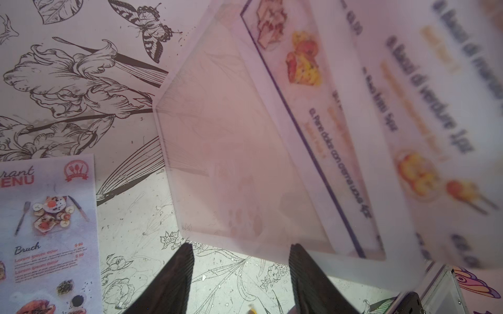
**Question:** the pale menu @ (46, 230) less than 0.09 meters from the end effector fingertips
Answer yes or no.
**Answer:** no

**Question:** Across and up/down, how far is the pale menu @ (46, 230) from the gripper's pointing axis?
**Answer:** 0.193 meters left; 0.053 meters down

